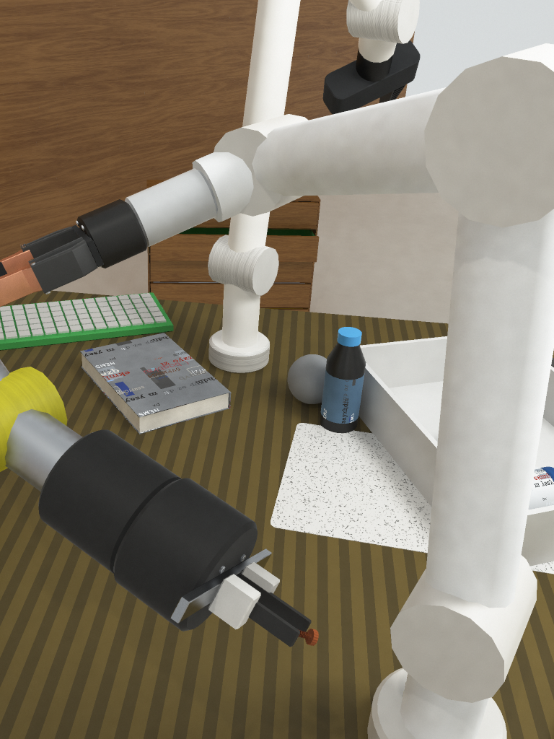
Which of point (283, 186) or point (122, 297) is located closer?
point (283, 186)

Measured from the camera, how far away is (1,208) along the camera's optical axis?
3.12 m

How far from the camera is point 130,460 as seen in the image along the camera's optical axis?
507 mm

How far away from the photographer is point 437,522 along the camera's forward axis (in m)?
0.52

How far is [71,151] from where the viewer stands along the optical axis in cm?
330.9

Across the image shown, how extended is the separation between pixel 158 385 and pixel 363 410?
0.28m

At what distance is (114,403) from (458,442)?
66.4cm

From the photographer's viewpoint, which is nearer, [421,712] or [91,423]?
[421,712]

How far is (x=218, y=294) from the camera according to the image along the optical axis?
2.85 m

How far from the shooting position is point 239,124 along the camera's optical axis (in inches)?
163.13

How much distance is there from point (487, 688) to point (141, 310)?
0.89 m

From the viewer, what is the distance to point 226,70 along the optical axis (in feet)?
12.87

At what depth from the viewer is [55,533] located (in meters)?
0.83

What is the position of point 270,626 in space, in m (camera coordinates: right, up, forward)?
(-0.004, -0.154, 0.472)

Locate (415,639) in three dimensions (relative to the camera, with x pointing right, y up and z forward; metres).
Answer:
(0.096, -0.187, 0.545)

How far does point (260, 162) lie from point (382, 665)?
1.527 ft

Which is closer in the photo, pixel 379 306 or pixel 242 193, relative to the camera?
pixel 242 193
